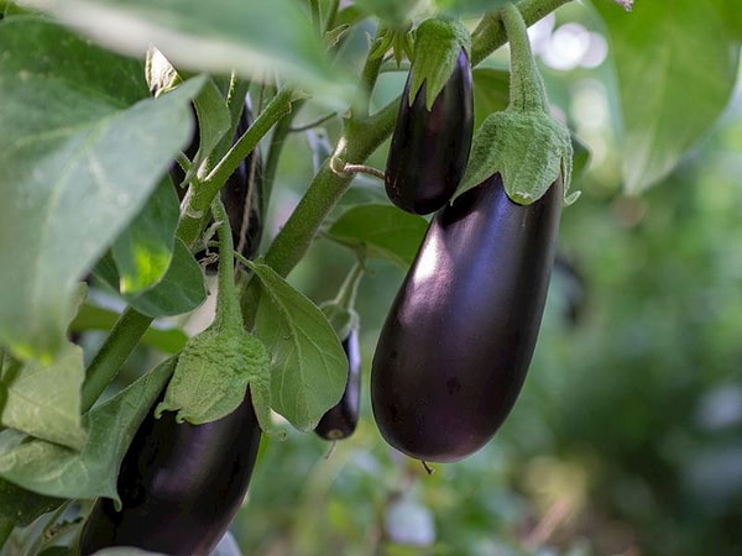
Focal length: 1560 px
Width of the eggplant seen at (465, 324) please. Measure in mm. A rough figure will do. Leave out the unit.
74
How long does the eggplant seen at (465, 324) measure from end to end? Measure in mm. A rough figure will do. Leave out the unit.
157
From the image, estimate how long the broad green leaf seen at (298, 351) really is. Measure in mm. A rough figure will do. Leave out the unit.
89
